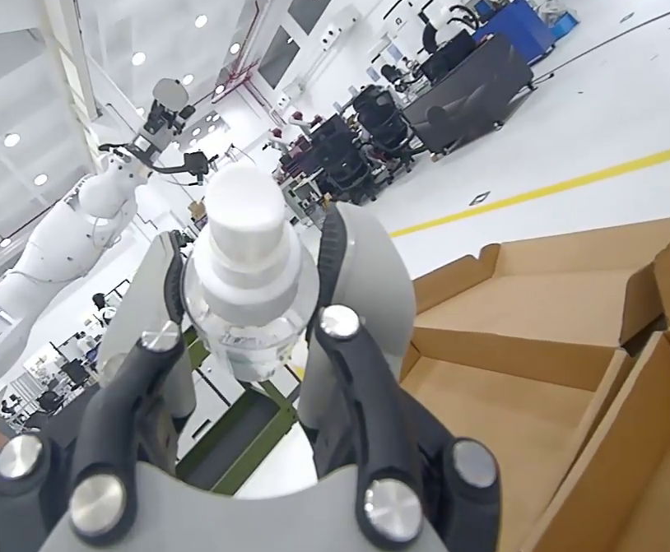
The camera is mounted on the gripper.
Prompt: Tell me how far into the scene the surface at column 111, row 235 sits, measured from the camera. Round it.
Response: It's roughly 0.62 metres from the lens.

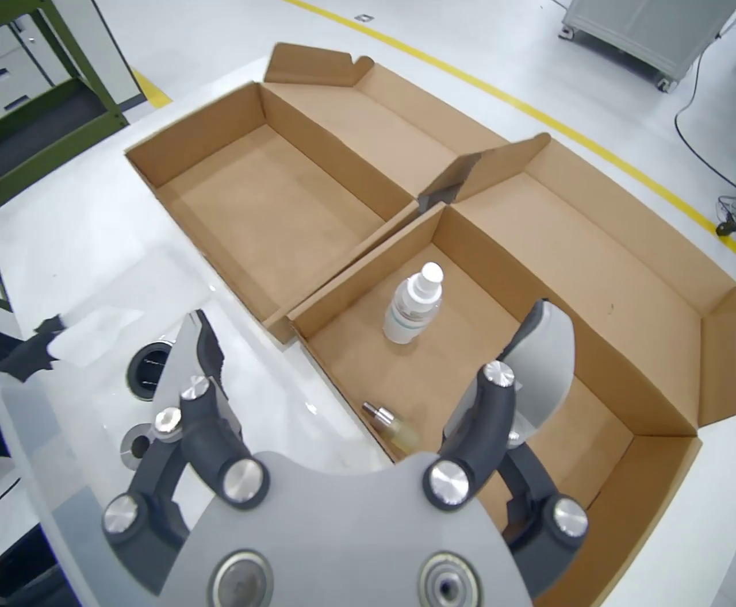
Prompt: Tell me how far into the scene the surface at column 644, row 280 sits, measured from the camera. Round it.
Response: It's roughly 0.31 metres from the lens.

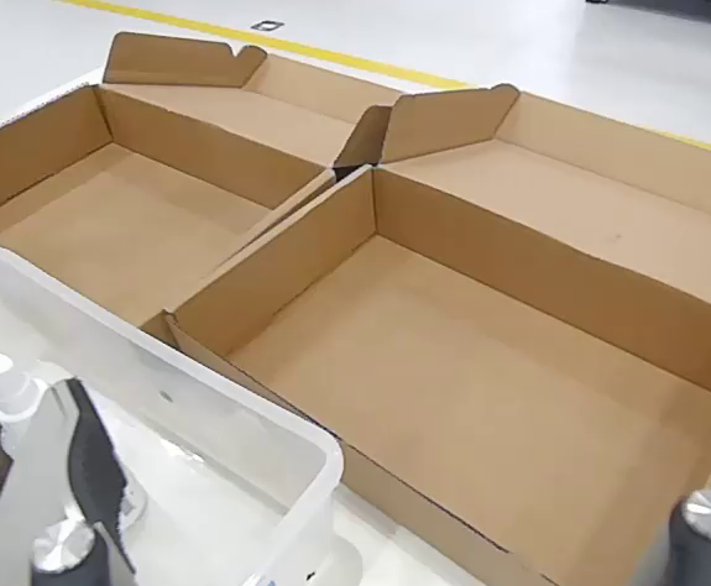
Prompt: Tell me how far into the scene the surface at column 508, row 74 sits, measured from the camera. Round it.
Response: It's roughly 2.13 metres from the lens.

